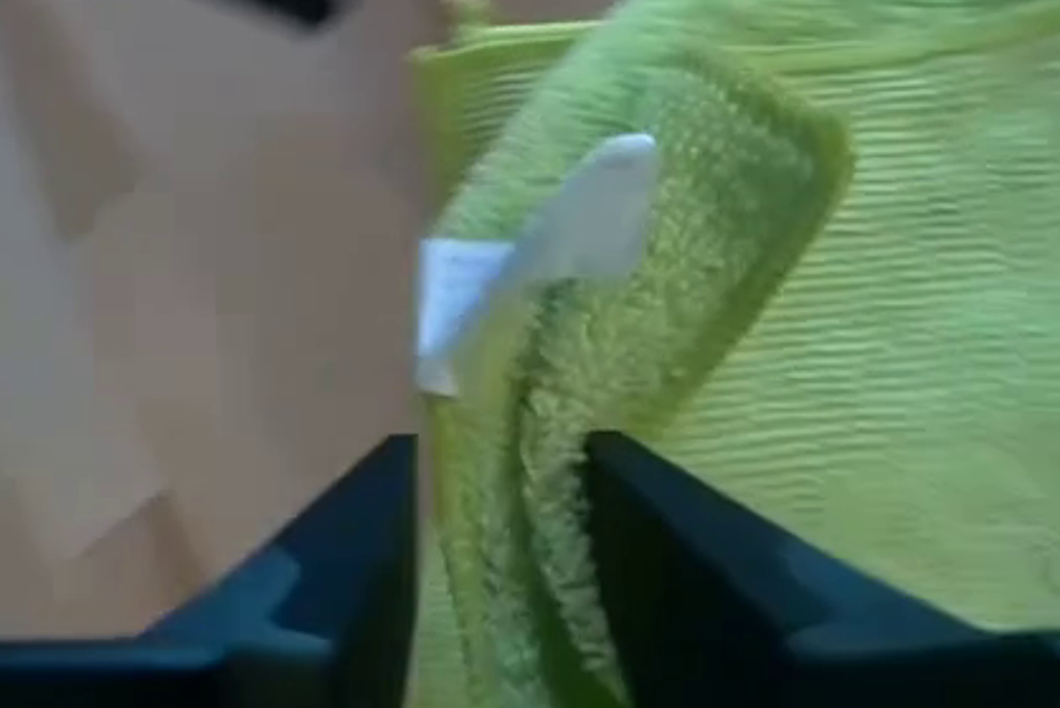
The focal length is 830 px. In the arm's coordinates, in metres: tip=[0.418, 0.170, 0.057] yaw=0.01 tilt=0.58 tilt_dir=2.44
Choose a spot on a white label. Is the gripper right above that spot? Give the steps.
White label: pixel (599, 216)
Spot straight below the gripper: (505, 467)
Gap right in the picture: about 0.010 m
Gap up in the picture: about 0.033 m
Picture right, in the arm's axes = (cos(yaw), sin(yaw)) = (cos(0.01), sin(0.01)) = (1.000, 0.010)
Picture up, in the arm's axes = (-sin(yaw), cos(yaw)) = (-0.010, 1.000)
Move = gap right * picture right + gap up * picture up = 0.010 * (1.000, 0.010) + 0.033 * (-0.010, 1.000) = (0.010, 0.033) m
Target = tip + move = (0.418, 0.170) + (0.010, 0.033) = (0.428, 0.203) m
Distance to move = sqrt(0.010^2 + 0.033^2) = 0.034 m
Lined up (within 0.02 m)? 0.034 >= 0.02, so no
